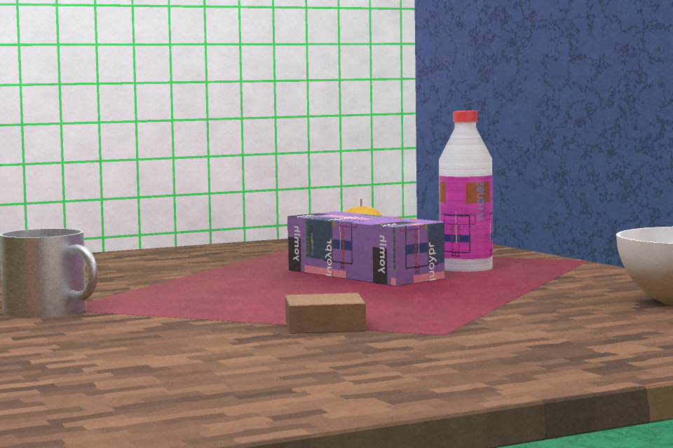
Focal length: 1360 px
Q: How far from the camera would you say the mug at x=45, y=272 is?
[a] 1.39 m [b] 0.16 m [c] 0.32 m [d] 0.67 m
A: [a]
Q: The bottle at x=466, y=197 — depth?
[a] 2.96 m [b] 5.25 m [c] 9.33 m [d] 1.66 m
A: [d]
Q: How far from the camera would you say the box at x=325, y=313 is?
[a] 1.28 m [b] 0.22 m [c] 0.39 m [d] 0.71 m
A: [a]
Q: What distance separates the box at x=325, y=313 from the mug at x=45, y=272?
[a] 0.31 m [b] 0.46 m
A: [a]
